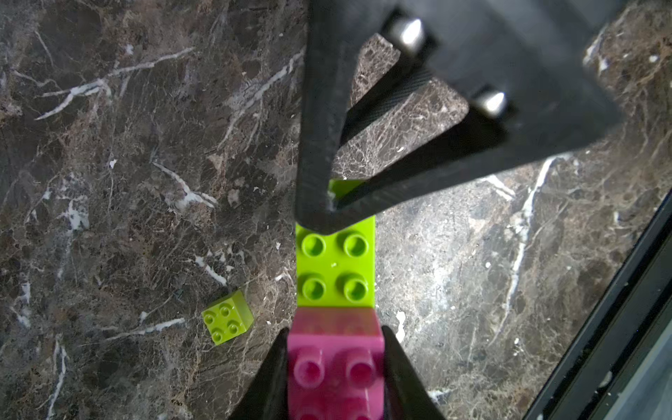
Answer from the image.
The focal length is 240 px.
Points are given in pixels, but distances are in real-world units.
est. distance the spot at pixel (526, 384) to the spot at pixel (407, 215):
18.4 cm
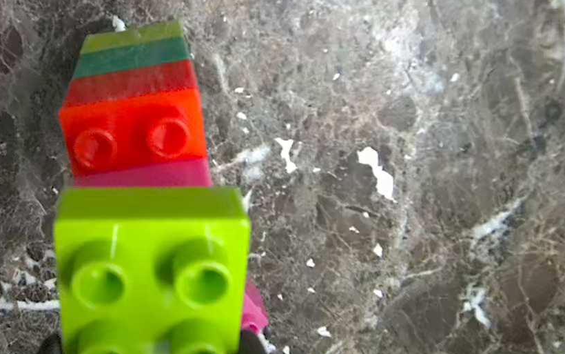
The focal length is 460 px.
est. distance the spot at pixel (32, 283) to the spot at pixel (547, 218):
25.8 cm
